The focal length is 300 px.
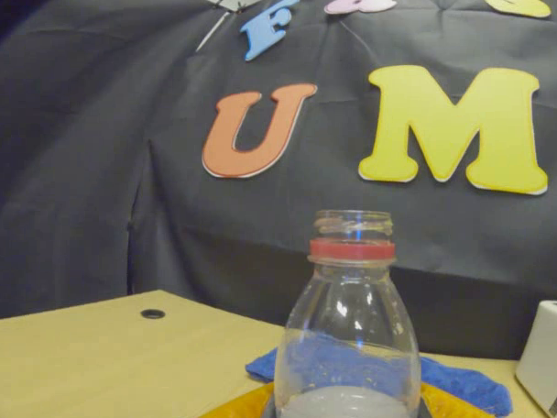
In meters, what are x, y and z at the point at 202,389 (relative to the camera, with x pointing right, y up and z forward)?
(-0.118, -0.257, 0.317)

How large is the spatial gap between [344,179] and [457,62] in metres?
0.40

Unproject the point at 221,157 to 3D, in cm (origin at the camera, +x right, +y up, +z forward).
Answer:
(-17.0, 17.1, 84.1)

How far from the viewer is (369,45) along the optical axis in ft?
2.09

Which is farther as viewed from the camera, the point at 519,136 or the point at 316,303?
the point at 519,136

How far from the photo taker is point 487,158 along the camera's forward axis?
42.3 centimetres

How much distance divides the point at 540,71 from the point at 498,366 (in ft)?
2.27

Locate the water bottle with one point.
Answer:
(348,376)

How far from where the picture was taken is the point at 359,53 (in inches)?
25.51

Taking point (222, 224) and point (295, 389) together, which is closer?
point (295, 389)

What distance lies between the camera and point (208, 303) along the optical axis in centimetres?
80.5

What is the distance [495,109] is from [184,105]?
1009 millimetres

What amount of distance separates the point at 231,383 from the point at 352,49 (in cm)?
85.9

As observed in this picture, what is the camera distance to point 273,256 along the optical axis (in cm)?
66.5

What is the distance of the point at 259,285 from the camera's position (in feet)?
2.25

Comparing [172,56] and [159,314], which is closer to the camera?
[159,314]

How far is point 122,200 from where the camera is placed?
39.49 inches

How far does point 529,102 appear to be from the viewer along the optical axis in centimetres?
37.7
